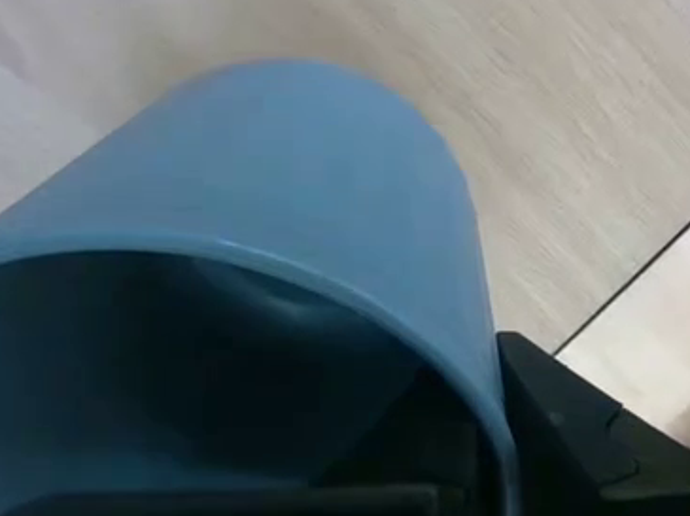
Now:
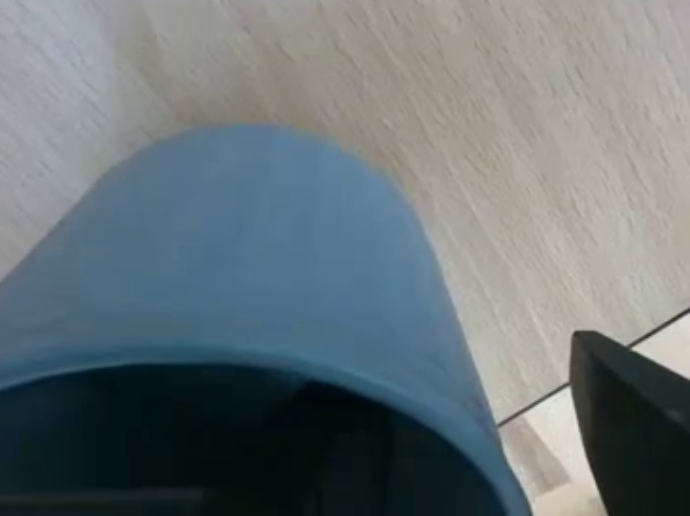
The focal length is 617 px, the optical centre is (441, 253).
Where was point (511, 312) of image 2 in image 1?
[498, 281]
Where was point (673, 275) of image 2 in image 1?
[643, 213]
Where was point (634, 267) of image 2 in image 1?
[602, 215]
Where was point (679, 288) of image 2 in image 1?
[652, 225]
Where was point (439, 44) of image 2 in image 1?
[364, 57]
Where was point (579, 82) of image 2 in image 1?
[500, 59]
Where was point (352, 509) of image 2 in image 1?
on the gripper
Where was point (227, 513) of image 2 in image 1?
on the gripper
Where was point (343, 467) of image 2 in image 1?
on the gripper
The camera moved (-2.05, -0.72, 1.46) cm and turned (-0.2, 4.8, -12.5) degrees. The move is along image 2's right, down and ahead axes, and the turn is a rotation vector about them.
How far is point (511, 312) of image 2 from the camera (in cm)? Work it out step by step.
In image 1: (498, 281)
Lens distortion: small
Corrected for the turn = (498, 281) rotated by (0.2, -4.8, 12.5) degrees = (439, 285)
Disparity in x = 439 - 511 = -72 px
Pixels from centre = 439 - 441 = -2 px
Depth = (focal length × move right - pixels from centre × move ahead) / disparity = (617 × (-2.05) - (-2) × 1.46) / (-72) = (-1264.85 - (-2.92)) / (-72) = -1261.93 / (-72) = 17.5 cm
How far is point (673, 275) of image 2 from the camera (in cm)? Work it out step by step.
In image 1: (643, 213)
Lens distortion: small
Corrected for the turn = (643, 213) rotated by (0.2, -4.8, 12.5) degrees = (592, 250)
Disparity in x = 592 - 673 = -81 px
Pixels from centre = 592 - 441 = 151 px
Depth = (focal length × move right - pixels from centre × move ahead) / disparity = (617 × (-2.05) - 151 × 1.46) / (-81) = (-1264.85 - 220.46) / (-81) = -1485.31 / (-81) = 18.3 cm
